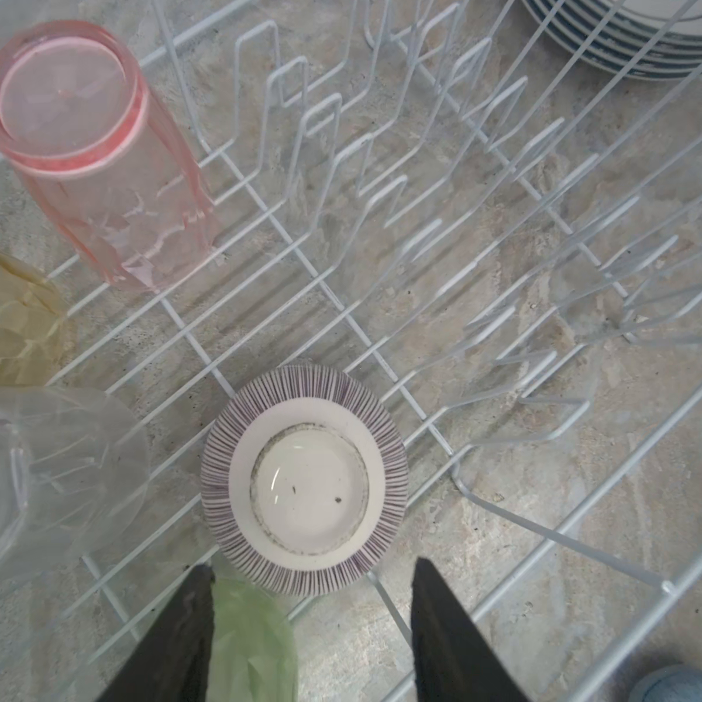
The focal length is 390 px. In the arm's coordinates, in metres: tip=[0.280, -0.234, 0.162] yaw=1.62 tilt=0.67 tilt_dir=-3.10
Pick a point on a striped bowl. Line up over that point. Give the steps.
Striped bowl: at (305, 480)
Where the gripper would land: (298, 531)
Gap right in the image ≈ 0.002 m
Gap up in the image ≈ 0.018 m
Image right, in the arm's axes = (cos(yaw), sin(yaw)) = (cos(1.62), sin(1.62)) = (-0.049, 0.999)
Image up, in the arm's axes = (-sin(yaw), cos(yaw)) = (-0.999, -0.049)
Move = gap right × image right + gap up × image up = 0.002 × (-0.049, 0.999) + 0.018 × (-0.999, -0.049) = (-0.018, 0.001) m
Target = tip + move = (0.280, -0.234) + (-0.018, 0.001) = (0.262, -0.233) m
Distance to move = √((-0.018)² + 0.001²) = 0.018 m
Lined up already (within 0.02 m)? 0.018 < 0.02, so yes
